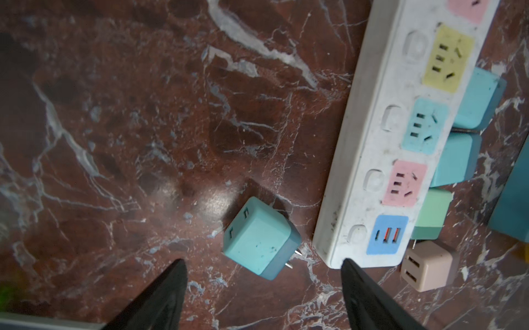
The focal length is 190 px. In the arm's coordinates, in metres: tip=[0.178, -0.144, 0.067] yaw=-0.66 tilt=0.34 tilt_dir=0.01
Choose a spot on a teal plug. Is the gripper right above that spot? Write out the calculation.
Teal plug: pixel (261, 236)
Going straight down, the gripper lands at: (250, 230)
Error right in the picture ~ 0.008 m
Error up in the picture ~ -0.005 m
Picture right, in the arm's axes = (cos(yaw), sin(yaw)) = (cos(-0.66), sin(-0.66)) = (0.790, -0.613)
Picture up, in the arm's axes = (-sin(yaw), cos(yaw)) = (0.613, 0.790)
Move = error right * picture right + error up * picture up = 0.008 * (0.790, -0.613) + (-0.005) * (0.613, 0.790) = (0.003, -0.009) m
Target = tip + move = (0.178, -0.144) + (0.003, -0.009) = (0.181, -0.153) m
Distance to move = sqrt(0.003**2 + (-0.009)**2) = 0.009 m
Lined up (within 0.02 m)? 0.009 < 0.02, so yes
